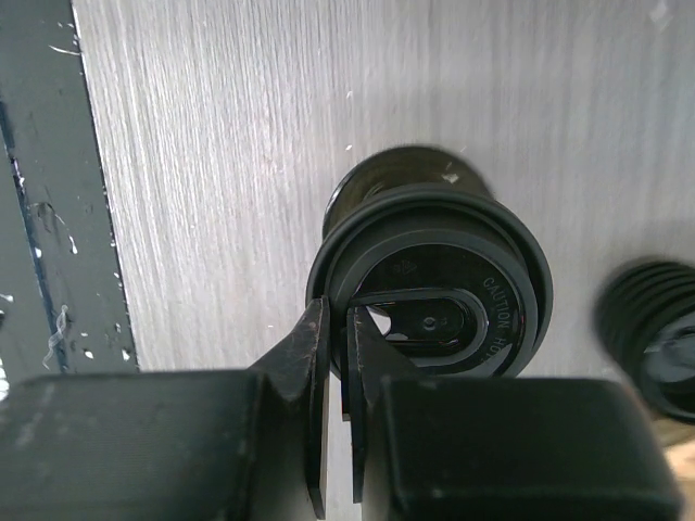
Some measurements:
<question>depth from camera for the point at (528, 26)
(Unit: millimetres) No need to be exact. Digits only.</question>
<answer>270</answer>
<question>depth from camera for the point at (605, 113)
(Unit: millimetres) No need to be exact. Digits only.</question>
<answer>284</answer>
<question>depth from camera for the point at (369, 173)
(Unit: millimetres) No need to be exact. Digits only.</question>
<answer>221</answer>
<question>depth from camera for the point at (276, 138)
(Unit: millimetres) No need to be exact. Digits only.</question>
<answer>289</answer>
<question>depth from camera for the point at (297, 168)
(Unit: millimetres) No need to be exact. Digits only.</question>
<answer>295</answer>
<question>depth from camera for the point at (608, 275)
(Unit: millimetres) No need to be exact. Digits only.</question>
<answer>314</answer>
